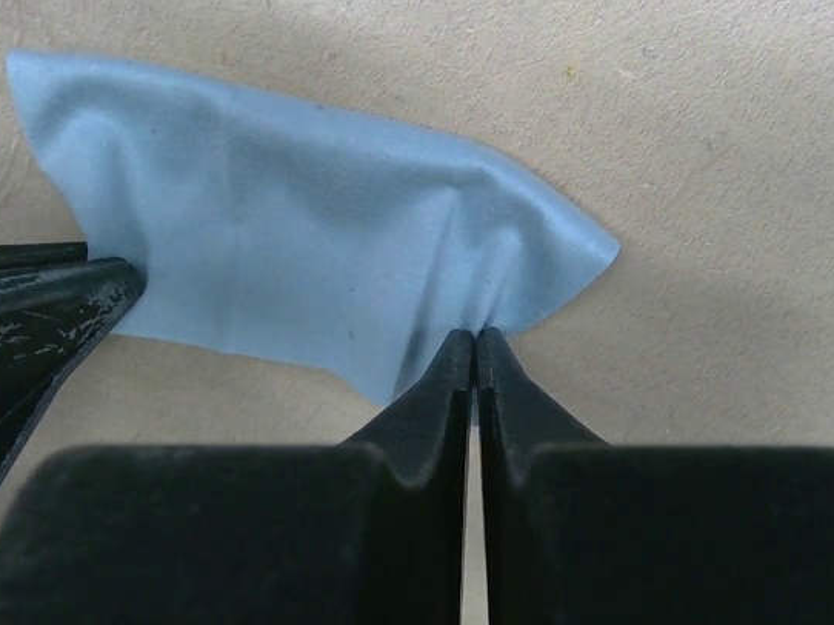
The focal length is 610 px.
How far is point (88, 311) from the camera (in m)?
0.133
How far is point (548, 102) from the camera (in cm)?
13.3
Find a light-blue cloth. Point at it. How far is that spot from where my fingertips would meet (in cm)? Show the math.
Where the fingertips would meet: at (474, 341), depth ≈ 15.0 cm
Light-blue cloth: at (300, 231), depth ≈ 14.5 cm
Ahead = object depth - fingertip depth = 14.5 - 15.0 = -0.5 cm
Right of the fingertips ≈ -4.2 cm
Down from the fingertips ≈ -2.7 cm
Distance = √(ahead² + right² + down²) = √((-0.5)² + (-4.2)² + (-2.7)²) = 5.0 cm
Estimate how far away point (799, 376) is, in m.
0.151
